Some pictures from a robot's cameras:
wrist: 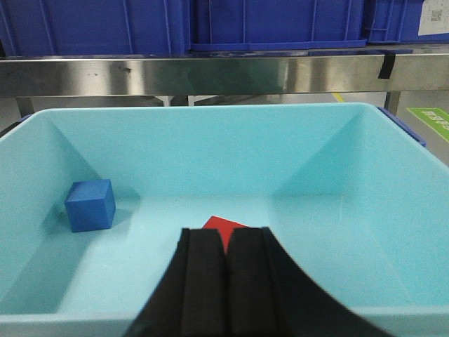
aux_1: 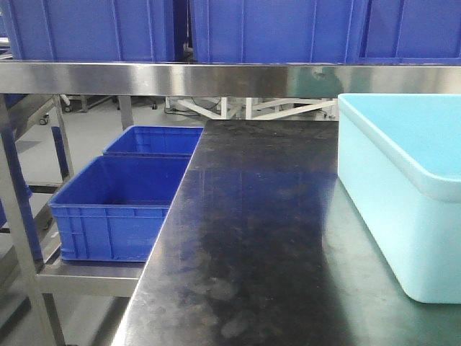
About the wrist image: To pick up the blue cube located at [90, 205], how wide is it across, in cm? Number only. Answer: 4.5
